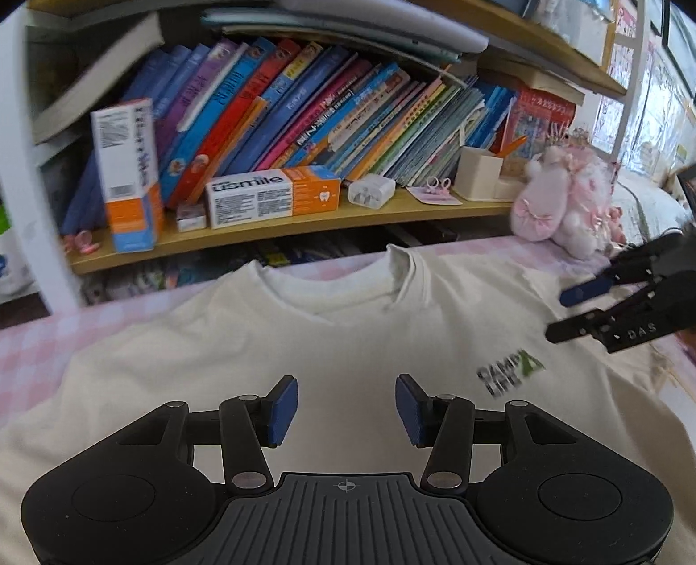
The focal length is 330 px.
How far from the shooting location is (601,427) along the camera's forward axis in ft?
0.66

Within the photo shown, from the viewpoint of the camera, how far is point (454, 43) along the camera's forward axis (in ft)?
0.89

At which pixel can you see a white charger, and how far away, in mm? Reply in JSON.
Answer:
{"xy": [372, 190], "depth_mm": 380}

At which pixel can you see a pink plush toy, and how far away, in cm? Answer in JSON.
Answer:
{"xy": [566, 204], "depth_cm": 42.0}

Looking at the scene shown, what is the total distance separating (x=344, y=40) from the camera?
28.4 centimetres

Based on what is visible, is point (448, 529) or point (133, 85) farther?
point (133, 85)

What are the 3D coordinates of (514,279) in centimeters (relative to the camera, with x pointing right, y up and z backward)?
(19.2, 0.5, -35.1)

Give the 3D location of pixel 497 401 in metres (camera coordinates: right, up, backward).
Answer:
(0.115, -0.090, -0.225)

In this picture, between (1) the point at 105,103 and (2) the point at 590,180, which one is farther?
(2) the point at 590,180

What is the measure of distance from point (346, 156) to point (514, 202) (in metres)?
0.27

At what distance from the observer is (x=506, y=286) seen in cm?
34.1

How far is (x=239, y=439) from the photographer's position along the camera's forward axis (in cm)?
7.2

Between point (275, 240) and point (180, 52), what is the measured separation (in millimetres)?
301

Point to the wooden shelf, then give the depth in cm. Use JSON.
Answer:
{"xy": [303, 222], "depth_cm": 34.9}

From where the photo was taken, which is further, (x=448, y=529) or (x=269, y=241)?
(x=269, y=241)

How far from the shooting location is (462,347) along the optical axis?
0.880ft

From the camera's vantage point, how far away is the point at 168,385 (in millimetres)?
212

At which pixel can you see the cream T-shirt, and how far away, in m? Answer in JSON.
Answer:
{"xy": [347, 347], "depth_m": 0.258}

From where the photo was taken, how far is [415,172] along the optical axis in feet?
1.45

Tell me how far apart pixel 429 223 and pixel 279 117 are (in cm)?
23.8

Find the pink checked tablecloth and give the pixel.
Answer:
(31, 347)

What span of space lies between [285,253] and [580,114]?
65.3 cm
